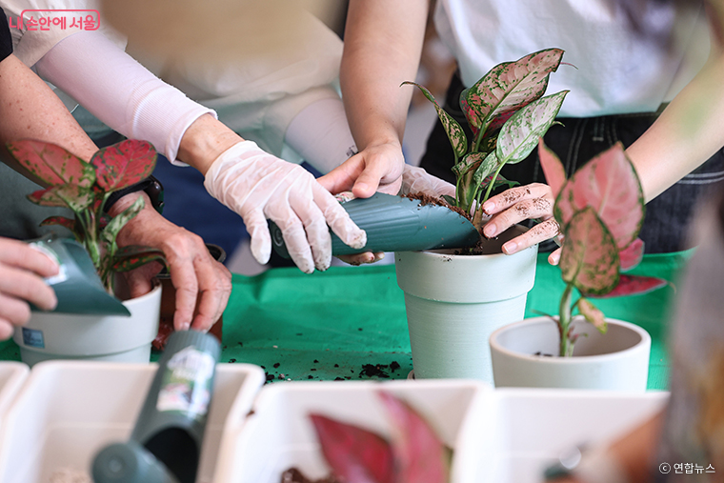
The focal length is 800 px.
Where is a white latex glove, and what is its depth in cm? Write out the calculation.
Pixel: (280, 204)
Opposite edges: (215, 160), (360, 248)
Size in pixels = sqrt((360 - 215)**2 + (248 - 160)**2) = 170 px
Actual size ~ 17.1 cm
Depth = focal length * actual size / size in pixels = 800 * 17.1 / 170 = 80.5 cm
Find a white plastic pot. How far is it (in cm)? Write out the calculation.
Pixel: (575, 371)
Opposite edges: (492, 353), (648, 359)
Size in pixels = sqrt((648 - 492)**2 + (359 - 353)**2) = 156 px
Actual size ~ 11.8 cm
Depth = focal length * actual size / size in pixels = 800 * 11.8 / 156 = 60.5 cm
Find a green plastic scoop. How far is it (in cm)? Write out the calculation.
Pixel: (397, 227)
Opposite edges: (270, 229), (472, 225)
Size in pixels = sqrt((472 - 270)**2 + (229 - 225)**2) = 202 px
Actual size ~ 20.2 cm
Depth = focal length * actual size / size in pixels = 800 * 20.2 / 202 = 80.0 cm
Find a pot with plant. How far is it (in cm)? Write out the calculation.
Pixel: (481, 269)
Opposite edges: (441, 374), (524, 57)
Size in pixels = sqrt((524 - 441)**2 + (374 - 57)**2) = 328 px
Actual size ~ 32.9 cm
Depth = focal length * actual size / size in pixels = 800 * 32.9 / 328 = 80.2 cm
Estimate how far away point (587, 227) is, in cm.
54.4
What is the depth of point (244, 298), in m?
1.077
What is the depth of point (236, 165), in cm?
84.3
